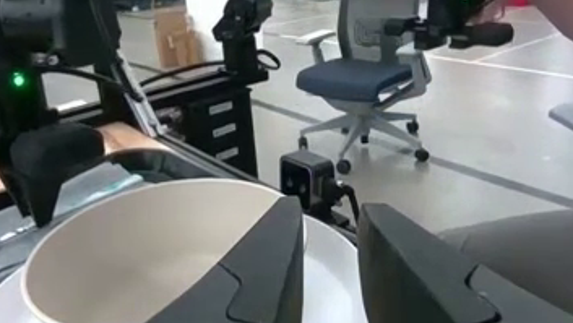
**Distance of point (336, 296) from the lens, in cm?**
35.9

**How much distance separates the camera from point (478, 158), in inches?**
85.5

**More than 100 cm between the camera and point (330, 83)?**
Yes

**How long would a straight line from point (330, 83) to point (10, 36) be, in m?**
1.749

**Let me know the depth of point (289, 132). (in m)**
2.494

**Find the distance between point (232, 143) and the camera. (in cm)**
89.5

